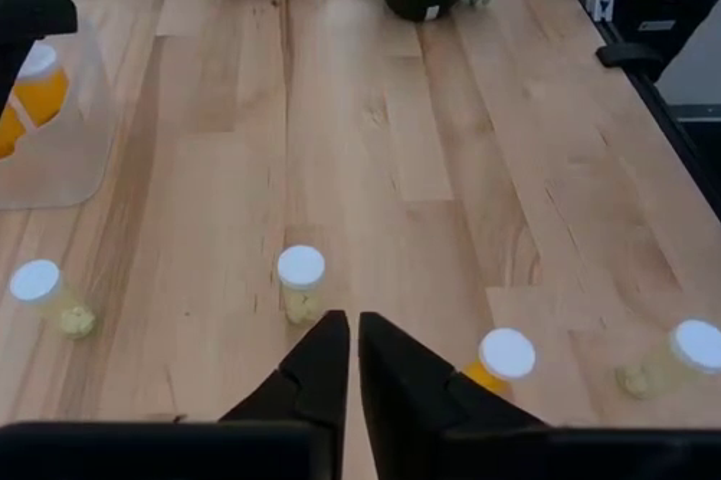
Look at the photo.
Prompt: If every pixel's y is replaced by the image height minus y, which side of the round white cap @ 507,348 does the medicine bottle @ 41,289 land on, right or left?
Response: left

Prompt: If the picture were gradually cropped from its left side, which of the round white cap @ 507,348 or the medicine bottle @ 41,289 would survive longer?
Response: the round white cap

